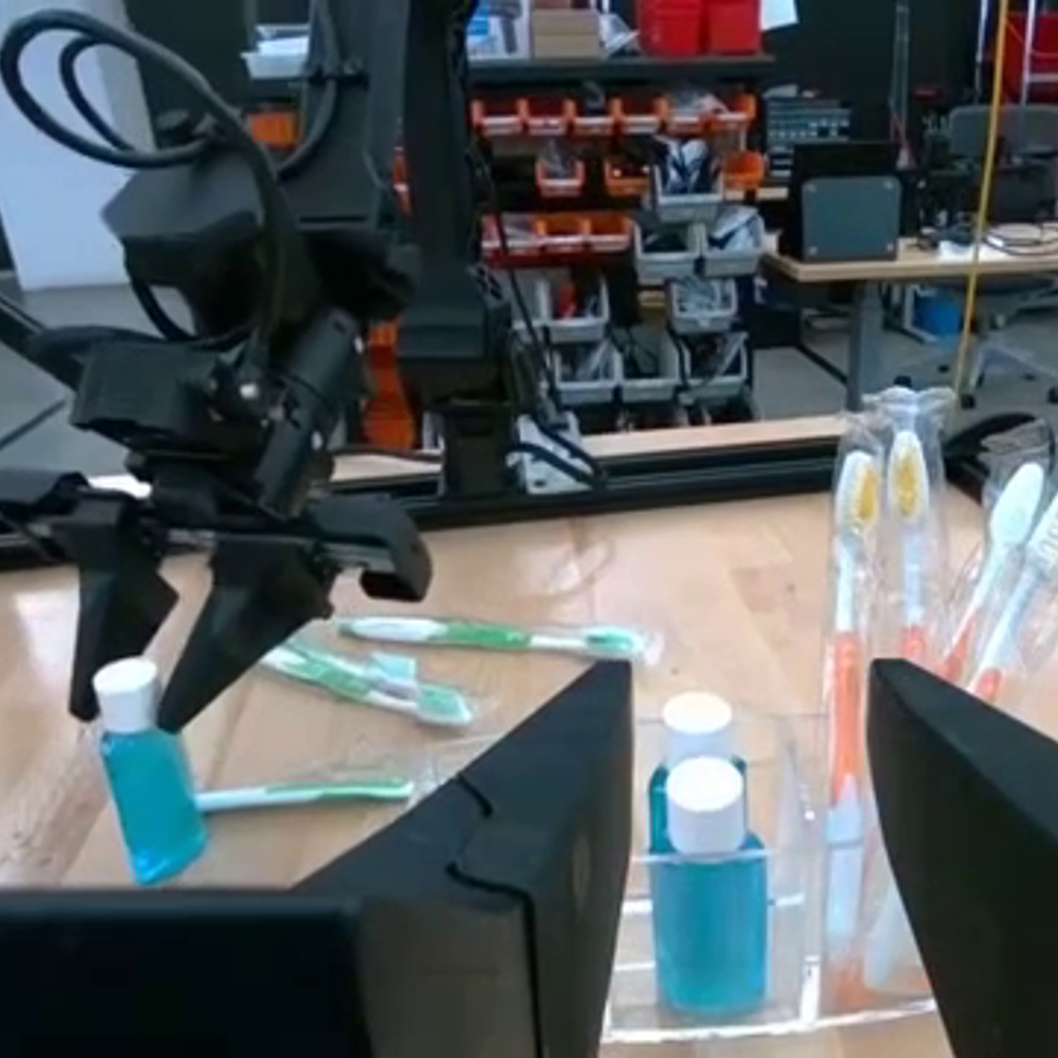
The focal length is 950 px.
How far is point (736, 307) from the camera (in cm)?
240.9
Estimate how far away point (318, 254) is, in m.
0.424
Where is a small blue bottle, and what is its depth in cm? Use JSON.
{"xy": [145, 762], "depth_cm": 36.1}
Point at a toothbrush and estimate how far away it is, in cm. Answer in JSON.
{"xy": [1015, 512], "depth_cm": 32.2}
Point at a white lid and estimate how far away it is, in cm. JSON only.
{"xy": [695, 715], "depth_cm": 31.2}
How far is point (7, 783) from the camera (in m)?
0.438
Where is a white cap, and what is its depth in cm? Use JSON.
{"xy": [706, 827], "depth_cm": 27.6}
